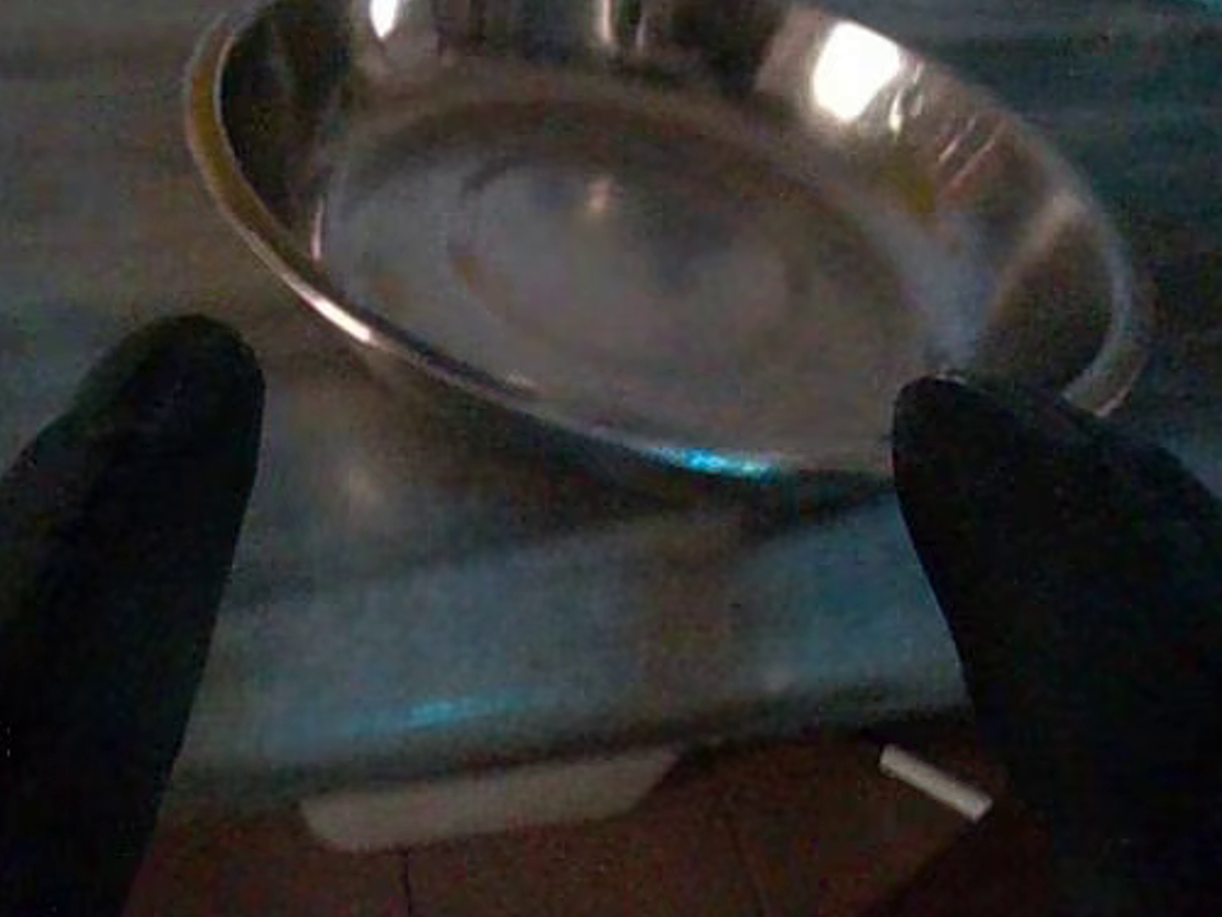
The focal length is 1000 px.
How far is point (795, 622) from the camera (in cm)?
11.9
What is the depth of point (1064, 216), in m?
0.18
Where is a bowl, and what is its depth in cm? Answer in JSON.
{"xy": [661, 213], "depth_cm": 18.6}
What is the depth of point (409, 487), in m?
0.12
